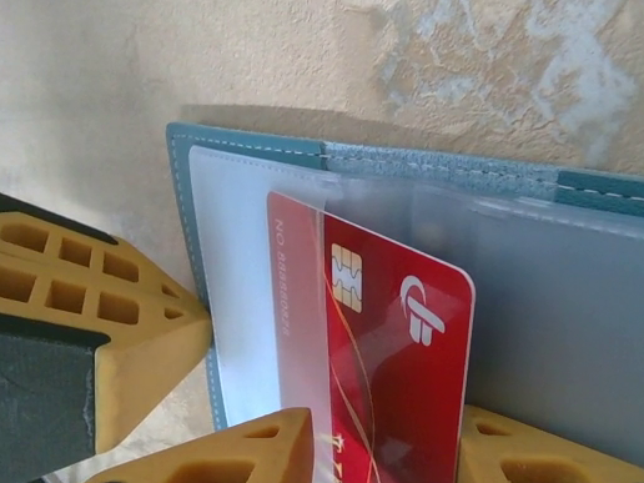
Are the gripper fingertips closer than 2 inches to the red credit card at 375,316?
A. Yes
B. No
A
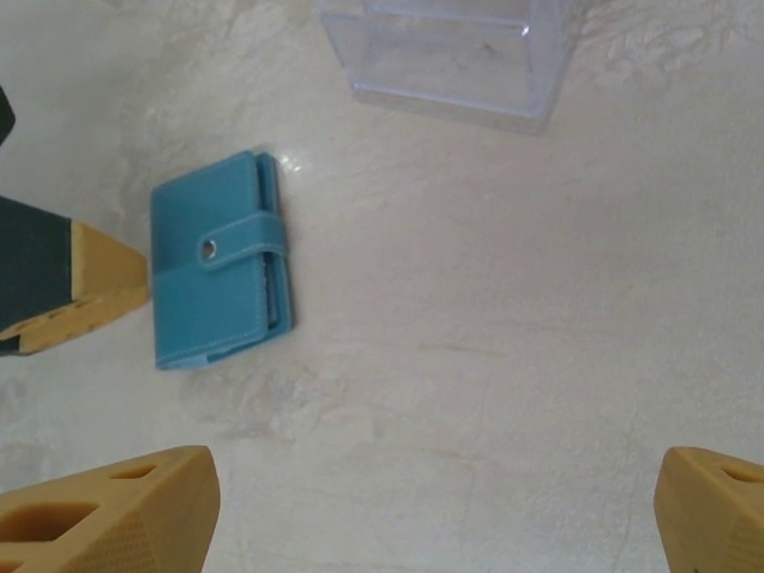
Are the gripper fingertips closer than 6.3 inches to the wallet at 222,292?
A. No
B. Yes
A
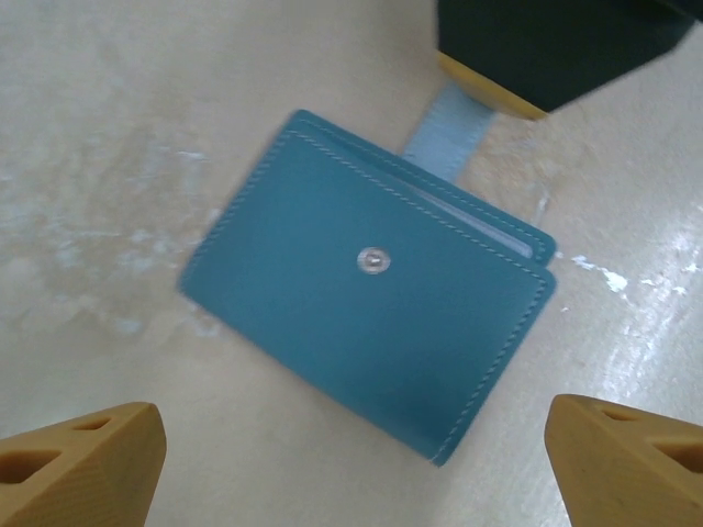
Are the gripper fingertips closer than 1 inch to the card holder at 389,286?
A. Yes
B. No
B
